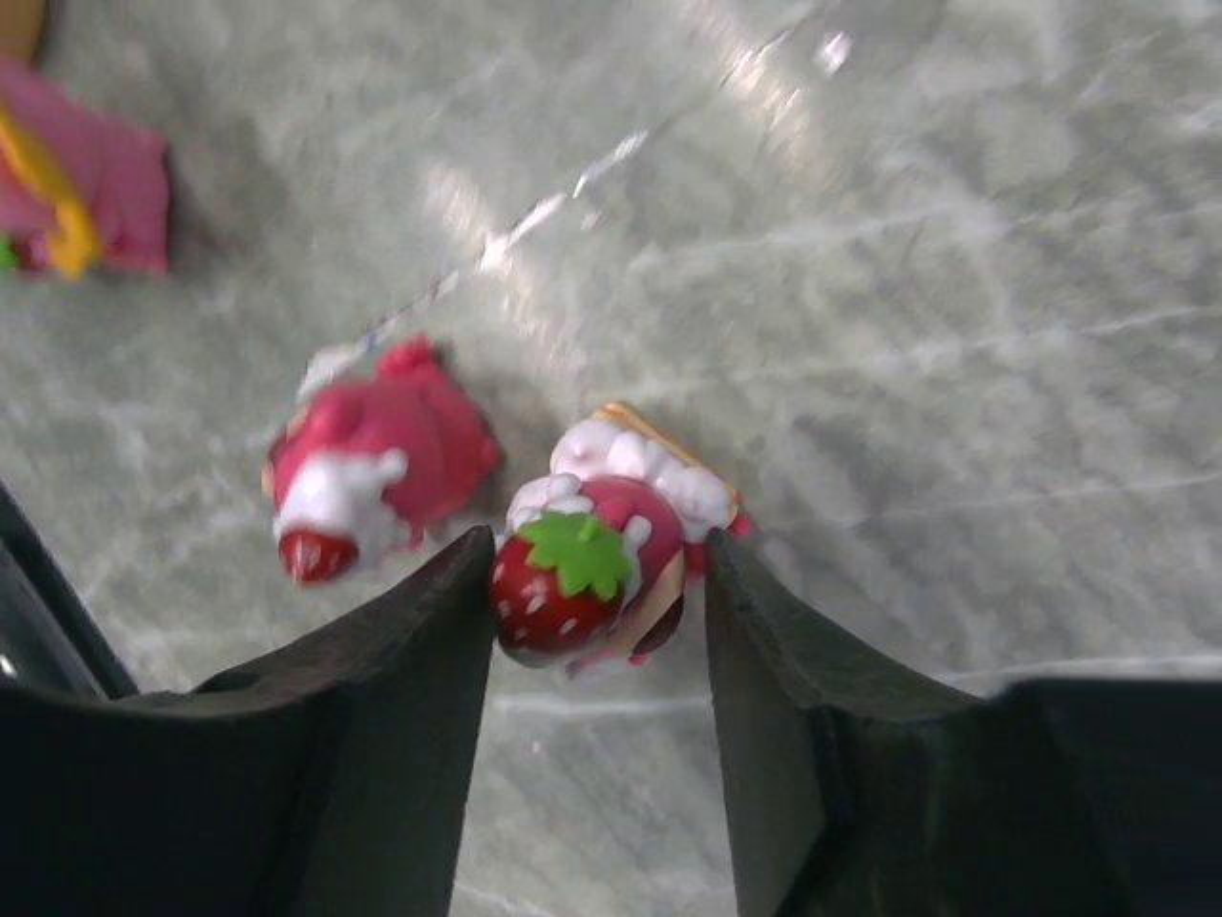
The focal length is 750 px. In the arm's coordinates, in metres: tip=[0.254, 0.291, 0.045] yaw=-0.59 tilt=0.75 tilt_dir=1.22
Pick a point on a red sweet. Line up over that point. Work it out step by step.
Red sweet: at (373, 480)
Where the gripper would land: (598, 547)
Offset right in the picture ≈ -0.037 m
Offset up in the picture ≈ 0.016 m
Picture right, in the arm's axes = (cos(yaw), sin(yaw)) = (cos(-0.59), sin(-0.59)) = (0.831, -0.556)
Picture up, in the arm's axes = (-sin(yaw), cos(yaw)) = (0.556, 0.831)
Move = offset right × picture right + offset up × picture up = -0.037 × (0.831, -0.556) + 0.016 × (0.556, 0.831) = (-0.022, 0.034) m
Goal = tip + move = (0.254, 0.291) + (-0.022, 0.034) = (0.232, 0.325) m
Distance to move = √((-0.022)² + 0.034²) = 0.040 m
Lined up already (within 0.02 m)? 0.040 ≥ 0.02, so no
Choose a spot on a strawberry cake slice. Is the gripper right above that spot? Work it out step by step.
Strawberry cake slice: at (615, 501)
Where the gripper would land: (598, 547)
Offset right in the picture ≈ 0.006 m
Offset up in the picture ≈ 0.012 m
Picture right, in the arm's axes = (cos(yaw), sin(yaw)) = (cos(-0.59), sin(-0.59)) = (0.831, -0.556)
Picture up, in the arm's axes = (-sin(yaw), cos(yaw)) = (0.556, 0.831)
Move = offset right × picture right + offset up × picture up = 0.006 × (0.831, -0.556) + 0.012 × (0.556, 0.831) = (0.012, 0.007) m
Goal = tip + move = (0.254, 0.291) + (0.012, 0.007) = (0.266, 0.298) m
Distance to move = √(0.012² + 0.007²) = 0.014 m
Lined up (within 0.02 m)? 0.014 < 0.02, so yes
